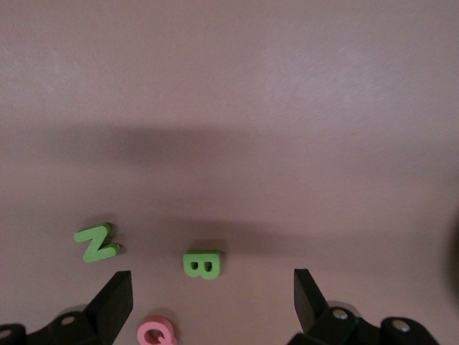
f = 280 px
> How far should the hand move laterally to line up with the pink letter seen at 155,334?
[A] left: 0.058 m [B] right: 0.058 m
A
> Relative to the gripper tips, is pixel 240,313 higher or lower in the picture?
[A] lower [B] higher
A
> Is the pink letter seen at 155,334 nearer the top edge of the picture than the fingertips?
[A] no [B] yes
A
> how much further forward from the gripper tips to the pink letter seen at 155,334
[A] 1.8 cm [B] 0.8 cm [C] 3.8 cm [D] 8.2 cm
D
